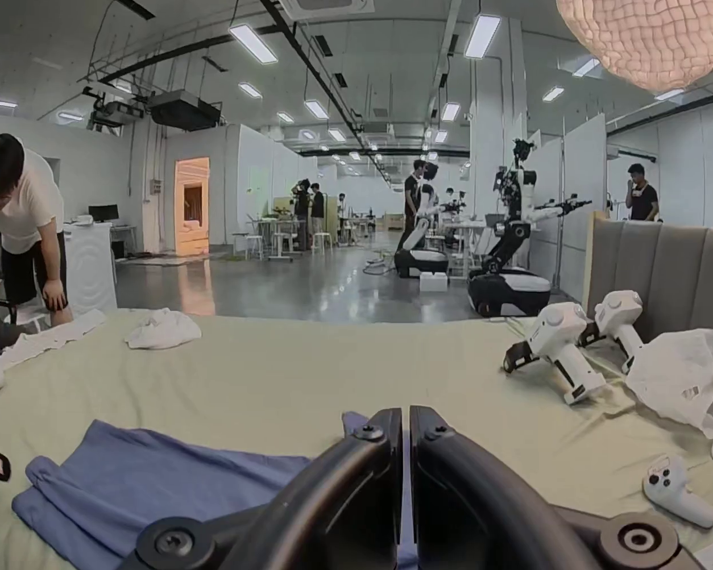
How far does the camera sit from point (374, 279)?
13.680 feet

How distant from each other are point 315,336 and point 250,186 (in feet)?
22.26

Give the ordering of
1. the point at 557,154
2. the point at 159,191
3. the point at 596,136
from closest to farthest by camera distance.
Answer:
1. the point at 596,136
2. the point at 557,154
3. the point at 159,191

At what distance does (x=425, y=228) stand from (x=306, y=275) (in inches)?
69.90

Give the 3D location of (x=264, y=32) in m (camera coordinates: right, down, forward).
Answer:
(-1.517, -3.615, 3.699)

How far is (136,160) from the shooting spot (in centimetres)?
608.7

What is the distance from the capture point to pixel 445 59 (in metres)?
5.34

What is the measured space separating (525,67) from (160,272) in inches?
316.97

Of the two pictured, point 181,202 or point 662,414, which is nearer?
point 662,414

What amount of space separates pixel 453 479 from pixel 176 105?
24.826ft

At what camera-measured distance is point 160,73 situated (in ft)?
18.13

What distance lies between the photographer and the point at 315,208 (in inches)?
264.72

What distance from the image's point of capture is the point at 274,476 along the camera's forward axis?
392 mm

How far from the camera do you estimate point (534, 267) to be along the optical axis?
376.8cm

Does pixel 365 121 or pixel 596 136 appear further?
pixel 365 121

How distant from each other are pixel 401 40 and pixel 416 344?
6.91 m

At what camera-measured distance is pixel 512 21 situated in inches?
173.40

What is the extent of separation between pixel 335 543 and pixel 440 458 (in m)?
0.03

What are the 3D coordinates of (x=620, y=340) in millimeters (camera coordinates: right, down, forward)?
(648, 151, 615)

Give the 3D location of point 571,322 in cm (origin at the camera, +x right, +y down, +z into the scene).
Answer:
(41.6, 7.9, 53.3)

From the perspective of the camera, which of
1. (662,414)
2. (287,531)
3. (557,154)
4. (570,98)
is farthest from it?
(570,98)

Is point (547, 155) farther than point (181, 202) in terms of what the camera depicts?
No

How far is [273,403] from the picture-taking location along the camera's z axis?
0.58m
